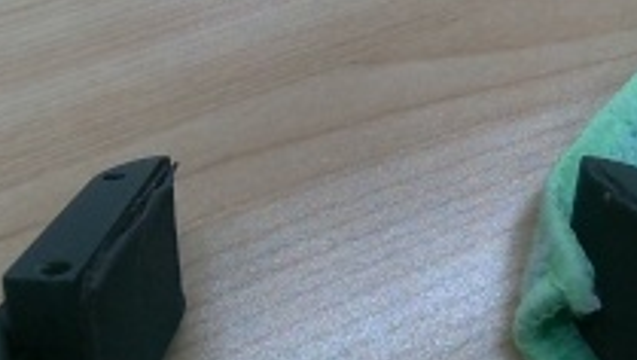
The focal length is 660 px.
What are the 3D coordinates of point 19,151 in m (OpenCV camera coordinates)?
(-0.053, -0.005, 0.120)

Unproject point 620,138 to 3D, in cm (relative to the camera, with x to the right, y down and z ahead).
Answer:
(4.9, -0.7, 10.6)

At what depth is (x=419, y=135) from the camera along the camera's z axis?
122mm

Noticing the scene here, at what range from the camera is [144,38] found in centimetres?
13.3

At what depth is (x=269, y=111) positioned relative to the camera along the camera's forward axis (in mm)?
124

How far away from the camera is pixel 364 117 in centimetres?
12.3

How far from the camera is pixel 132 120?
0.123 m

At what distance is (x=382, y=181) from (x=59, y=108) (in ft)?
0.201

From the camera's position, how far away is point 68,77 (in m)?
0.128

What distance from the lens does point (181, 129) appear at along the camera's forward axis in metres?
0.122

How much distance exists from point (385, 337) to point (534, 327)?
2.3cm

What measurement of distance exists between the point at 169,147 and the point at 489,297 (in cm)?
6.1

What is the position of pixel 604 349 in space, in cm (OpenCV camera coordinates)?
(3.8, 2.3, 8.6)

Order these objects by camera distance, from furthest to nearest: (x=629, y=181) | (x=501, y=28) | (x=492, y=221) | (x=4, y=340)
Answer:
1. (x=501, y=28)
2. (x=492, y=221)
3. (x=629, y=181)
4. (x=4, y=340)

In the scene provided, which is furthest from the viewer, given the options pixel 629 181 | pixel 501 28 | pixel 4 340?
pixel 501 28

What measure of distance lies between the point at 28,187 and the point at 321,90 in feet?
0.181

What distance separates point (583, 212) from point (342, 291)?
1.53 inches

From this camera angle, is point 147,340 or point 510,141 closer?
point 147,340

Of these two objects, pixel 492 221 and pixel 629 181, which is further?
pixel 492 221

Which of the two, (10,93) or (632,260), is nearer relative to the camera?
(632,260)

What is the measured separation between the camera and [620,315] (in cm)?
8.3

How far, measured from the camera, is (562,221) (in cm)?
10.2

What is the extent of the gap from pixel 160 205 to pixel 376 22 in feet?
0.220
